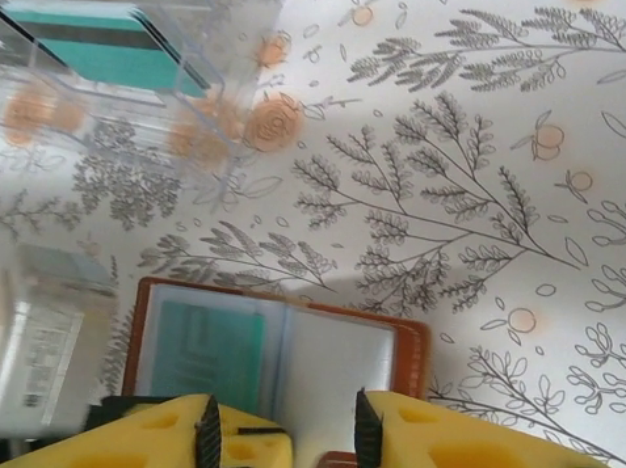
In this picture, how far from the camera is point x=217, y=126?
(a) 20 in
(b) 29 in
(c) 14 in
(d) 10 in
d
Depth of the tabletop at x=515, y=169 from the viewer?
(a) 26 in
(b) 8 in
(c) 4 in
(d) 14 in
b
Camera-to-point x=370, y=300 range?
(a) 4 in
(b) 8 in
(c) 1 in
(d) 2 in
b
